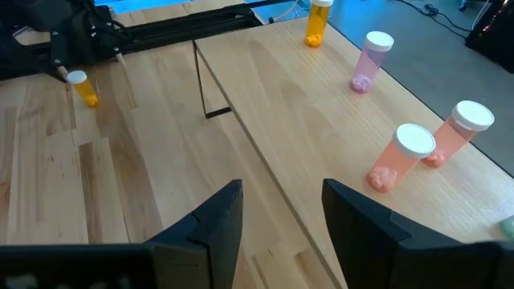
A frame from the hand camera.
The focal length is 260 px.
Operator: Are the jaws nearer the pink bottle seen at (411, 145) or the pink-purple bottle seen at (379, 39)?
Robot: The pink bottle.
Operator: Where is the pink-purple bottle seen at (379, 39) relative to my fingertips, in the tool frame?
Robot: Right: 10.3 cm, up: 6.3 cm and forward: 17.5 cm.
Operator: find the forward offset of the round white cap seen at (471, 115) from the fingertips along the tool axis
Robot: 9.4 cm.
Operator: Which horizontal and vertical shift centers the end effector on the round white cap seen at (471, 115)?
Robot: Right: 14.8 cm and up: 0.8 cm.
